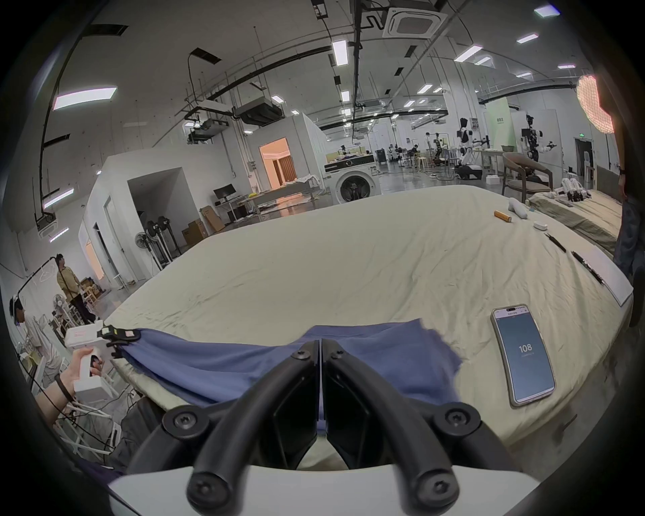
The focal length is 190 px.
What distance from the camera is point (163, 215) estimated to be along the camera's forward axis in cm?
487.6

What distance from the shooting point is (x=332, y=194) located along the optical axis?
2169mm

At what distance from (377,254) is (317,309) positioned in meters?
0.216

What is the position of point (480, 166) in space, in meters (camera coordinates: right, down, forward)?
(3.780, -2.203, 3.204)

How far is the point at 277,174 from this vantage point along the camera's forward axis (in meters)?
7.020

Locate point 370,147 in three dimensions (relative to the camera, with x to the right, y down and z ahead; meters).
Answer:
(1.985, -4.650, 7.032)

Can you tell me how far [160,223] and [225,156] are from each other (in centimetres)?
395.0

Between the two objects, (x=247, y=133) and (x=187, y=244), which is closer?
(x=187, y=244)

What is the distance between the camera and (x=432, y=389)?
0.154 m

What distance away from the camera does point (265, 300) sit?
1.390 feet

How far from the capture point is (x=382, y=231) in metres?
0.579

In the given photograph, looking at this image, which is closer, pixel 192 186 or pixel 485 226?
pixel 485 226

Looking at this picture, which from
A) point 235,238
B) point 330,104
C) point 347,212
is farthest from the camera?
point 330,104

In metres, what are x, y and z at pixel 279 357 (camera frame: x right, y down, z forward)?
(-0.066, 0.151, 0.261)

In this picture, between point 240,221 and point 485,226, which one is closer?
point 485,226

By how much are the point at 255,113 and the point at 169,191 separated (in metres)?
3.664

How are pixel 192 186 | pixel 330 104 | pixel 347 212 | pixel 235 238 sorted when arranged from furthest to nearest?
1. pixel 330 104
2. pixel 192 186
3. pixel 235 238
4. pixel 347 212

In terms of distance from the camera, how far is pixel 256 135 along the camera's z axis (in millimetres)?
6002

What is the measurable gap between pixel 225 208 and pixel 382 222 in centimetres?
645.1

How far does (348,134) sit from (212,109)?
566.4 centimetres

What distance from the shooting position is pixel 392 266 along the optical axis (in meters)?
0.407

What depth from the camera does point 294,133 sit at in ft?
19.558

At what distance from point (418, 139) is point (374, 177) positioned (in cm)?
705.8
